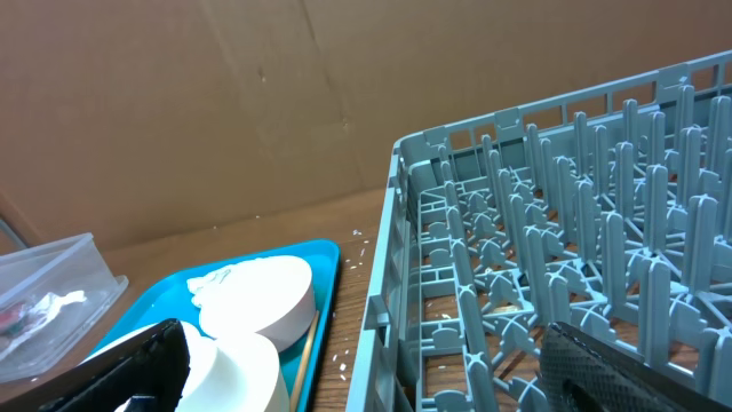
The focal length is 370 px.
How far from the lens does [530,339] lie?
27.2 centimetres

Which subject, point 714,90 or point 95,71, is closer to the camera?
point 714,90

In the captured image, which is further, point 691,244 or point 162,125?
point 162,125

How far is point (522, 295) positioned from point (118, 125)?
2.274 feet

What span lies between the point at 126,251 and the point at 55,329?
0.972ft

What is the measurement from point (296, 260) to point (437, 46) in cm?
35.4

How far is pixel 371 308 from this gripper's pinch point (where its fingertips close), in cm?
13.8

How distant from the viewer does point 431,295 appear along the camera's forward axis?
376mm

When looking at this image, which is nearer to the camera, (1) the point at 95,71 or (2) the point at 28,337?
(2) the point at 28,337

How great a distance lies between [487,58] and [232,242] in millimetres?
498

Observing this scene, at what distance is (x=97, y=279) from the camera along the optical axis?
1.848 ft

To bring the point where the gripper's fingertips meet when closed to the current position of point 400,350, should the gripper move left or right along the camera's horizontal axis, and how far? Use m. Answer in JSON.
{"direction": "right", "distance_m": 0.027}

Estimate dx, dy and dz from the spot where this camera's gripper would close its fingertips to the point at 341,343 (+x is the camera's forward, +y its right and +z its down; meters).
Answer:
(0.259, -0.020, 0.098)

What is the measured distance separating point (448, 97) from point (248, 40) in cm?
30.9

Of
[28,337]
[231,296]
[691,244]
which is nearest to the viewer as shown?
[691,244]

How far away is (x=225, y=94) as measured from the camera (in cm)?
59.4

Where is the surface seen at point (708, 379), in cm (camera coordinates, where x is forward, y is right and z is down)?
(18.4, 17.3, 8.7)

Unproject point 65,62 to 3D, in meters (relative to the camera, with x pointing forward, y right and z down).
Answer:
(0.604, -0.489, -0.234)

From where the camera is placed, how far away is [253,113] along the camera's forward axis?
1.983 ft

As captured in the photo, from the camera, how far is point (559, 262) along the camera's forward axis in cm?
34.1

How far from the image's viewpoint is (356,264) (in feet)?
1.514

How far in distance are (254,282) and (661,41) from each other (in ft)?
1.955

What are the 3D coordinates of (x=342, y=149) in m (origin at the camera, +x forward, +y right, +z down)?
(0.615, -0.033, -0.091)

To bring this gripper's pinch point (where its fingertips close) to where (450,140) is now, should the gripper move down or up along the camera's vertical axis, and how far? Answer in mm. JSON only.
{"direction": "up", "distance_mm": 121}

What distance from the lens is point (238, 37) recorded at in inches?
21.56

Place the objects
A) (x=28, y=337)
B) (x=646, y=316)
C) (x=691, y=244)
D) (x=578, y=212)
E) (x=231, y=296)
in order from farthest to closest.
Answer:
(x=28, y=337) → (x=231, y=296) → (x=578, y=212) → (x=691, y=244) → (x=646, y=316)

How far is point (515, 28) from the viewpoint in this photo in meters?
0.498
